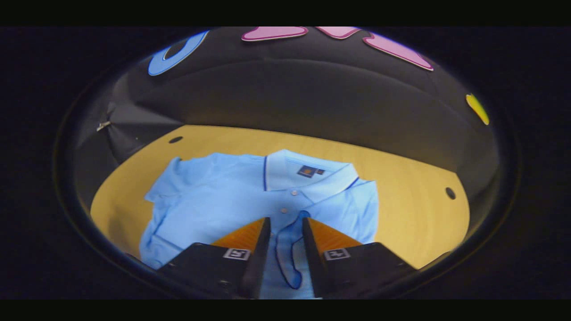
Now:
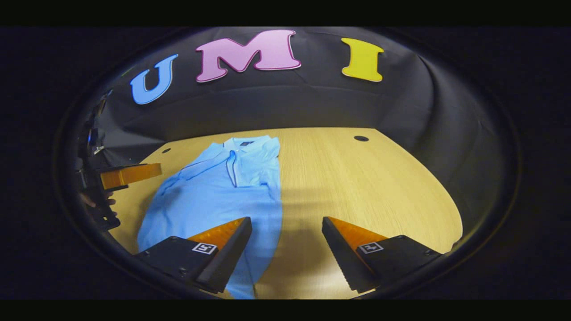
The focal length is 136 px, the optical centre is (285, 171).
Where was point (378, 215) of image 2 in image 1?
out of view
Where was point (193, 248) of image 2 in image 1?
on the gripper
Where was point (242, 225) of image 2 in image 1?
on the gripper
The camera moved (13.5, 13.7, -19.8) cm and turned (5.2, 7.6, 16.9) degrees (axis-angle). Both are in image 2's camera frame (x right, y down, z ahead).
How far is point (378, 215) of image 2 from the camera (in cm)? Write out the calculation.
Same point in image 1: out of view, so can't triangulate
Depth ~ 18.5 cm
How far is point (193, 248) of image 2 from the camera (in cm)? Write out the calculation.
Same point in image 1: it moves with the camera, so can't triangulate
Depth ~ 5.7 cm
